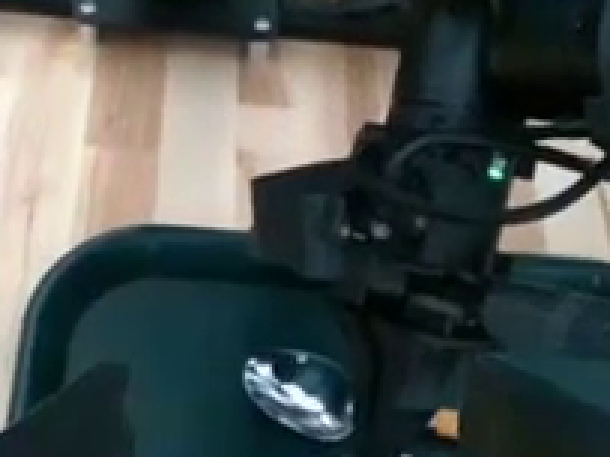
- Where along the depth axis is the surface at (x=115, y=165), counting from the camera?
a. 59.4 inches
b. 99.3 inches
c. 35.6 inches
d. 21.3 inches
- d
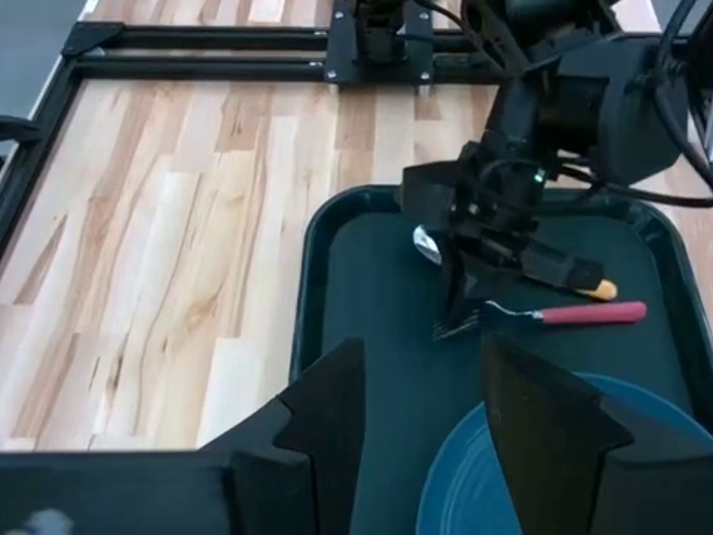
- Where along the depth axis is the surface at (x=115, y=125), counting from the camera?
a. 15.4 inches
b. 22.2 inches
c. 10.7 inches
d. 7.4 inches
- b
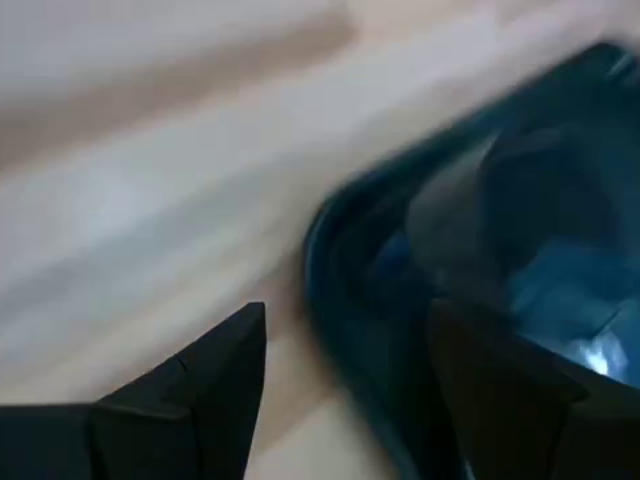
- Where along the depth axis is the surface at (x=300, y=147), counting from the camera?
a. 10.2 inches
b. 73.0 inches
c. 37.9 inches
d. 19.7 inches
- a
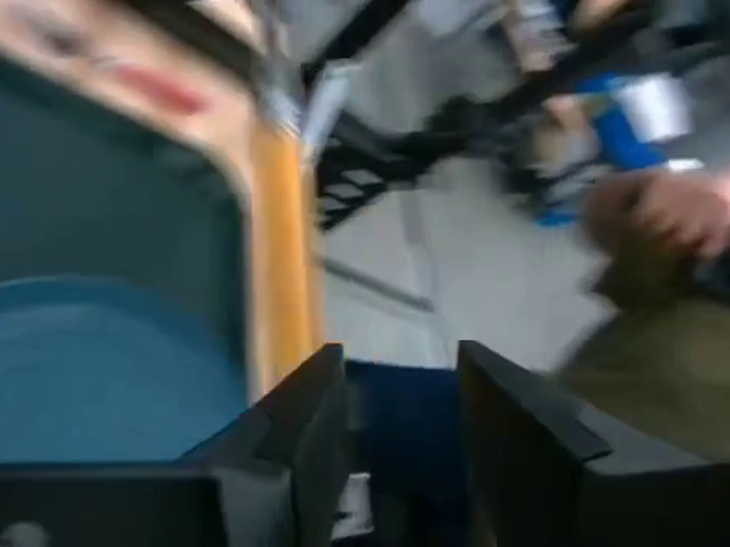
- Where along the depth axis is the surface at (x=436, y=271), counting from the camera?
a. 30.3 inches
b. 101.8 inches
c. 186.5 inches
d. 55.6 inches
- b
